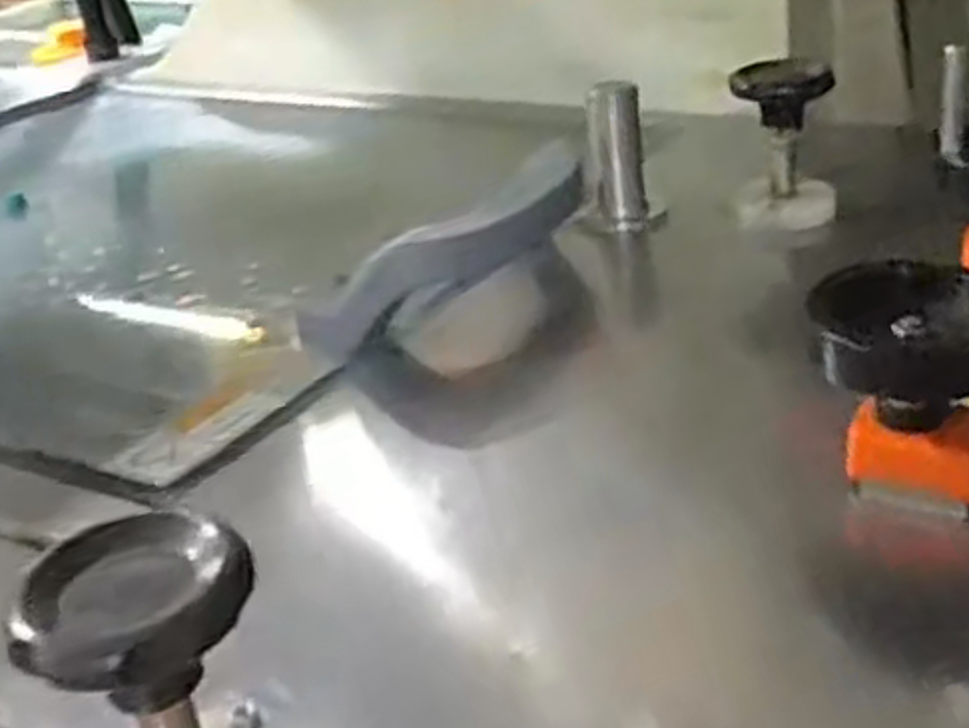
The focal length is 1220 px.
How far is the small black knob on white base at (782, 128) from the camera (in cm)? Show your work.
Endpoints: (781, 58), (783, 232)
True span ≈ 12.6 cm
Apparent span = √((783 − 781)² + (232 − 58)²) = 174 px
Distance = focal length × true span / apparent span = 1220 × 12.6 / 174 = 88.3 cm
